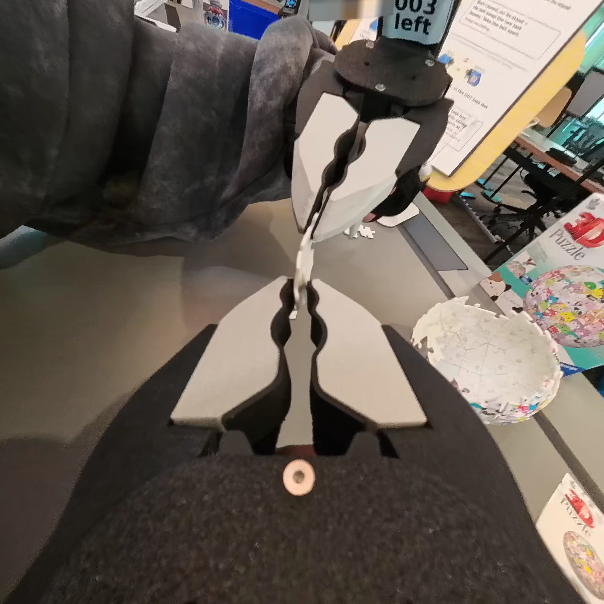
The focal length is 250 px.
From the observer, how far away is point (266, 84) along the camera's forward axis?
0.669 ft

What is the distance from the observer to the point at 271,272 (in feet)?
1.142

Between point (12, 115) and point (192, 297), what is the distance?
18.0 centimetres

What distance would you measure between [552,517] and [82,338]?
19.49 inches

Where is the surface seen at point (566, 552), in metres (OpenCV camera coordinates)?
(0.254, 0.241, 0.244)

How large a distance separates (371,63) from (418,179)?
8.0 cm

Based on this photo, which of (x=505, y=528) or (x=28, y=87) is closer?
(x=505, y=528)

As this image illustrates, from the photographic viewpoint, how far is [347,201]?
0.437ft

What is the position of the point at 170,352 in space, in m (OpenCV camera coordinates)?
(-0.128, 0.049, 0.247)

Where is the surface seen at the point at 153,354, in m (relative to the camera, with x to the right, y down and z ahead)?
(-0.141, 0.049, 0.241)

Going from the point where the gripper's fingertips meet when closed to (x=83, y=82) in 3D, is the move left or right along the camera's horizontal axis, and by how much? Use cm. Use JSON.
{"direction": "left", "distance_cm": 15.4}

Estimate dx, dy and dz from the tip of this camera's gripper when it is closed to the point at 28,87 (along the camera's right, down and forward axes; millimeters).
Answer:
(-165, -119, 10)

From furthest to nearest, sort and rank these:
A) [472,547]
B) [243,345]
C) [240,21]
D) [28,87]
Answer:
[240,21], [28,87], [243,345], [472,547]

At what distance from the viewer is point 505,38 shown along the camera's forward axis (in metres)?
0.355

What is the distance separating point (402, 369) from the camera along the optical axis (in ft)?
0.253

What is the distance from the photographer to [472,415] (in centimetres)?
6.5

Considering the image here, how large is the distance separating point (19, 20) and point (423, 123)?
231 mm

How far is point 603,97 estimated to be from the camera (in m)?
2.079

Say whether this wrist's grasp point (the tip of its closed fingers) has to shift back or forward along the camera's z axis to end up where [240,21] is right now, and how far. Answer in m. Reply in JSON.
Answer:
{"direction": "forward", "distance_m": 0.977}

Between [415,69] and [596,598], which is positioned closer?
[415,69]

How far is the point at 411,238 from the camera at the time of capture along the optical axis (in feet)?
1.703

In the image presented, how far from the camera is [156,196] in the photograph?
0.805ft

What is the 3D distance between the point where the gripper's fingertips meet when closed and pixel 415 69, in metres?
0.155

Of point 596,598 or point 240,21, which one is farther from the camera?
point 240,21

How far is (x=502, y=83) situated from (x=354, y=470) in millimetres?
540

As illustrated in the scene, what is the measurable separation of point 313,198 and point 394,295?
30.0 cm

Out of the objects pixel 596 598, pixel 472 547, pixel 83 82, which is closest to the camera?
pixel 472 547
